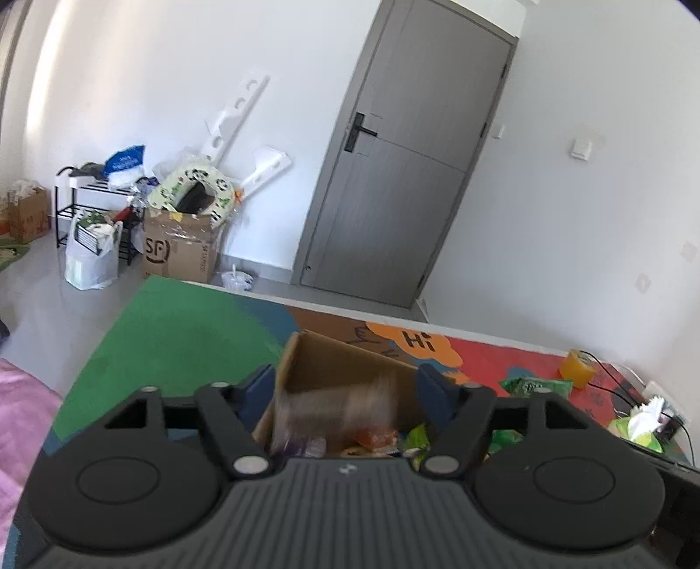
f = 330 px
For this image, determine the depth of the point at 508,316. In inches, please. Approximately 51.6 inches.
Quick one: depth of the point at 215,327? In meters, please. 0.387 meters, roughly.
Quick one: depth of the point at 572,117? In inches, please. It's roughly 40.1 inches from the lens.
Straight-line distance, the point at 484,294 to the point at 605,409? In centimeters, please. It's about 105.4 centimeters.
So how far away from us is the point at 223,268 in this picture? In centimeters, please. Depth: 184.7 centimeters.
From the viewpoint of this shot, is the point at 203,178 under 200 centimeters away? Yes
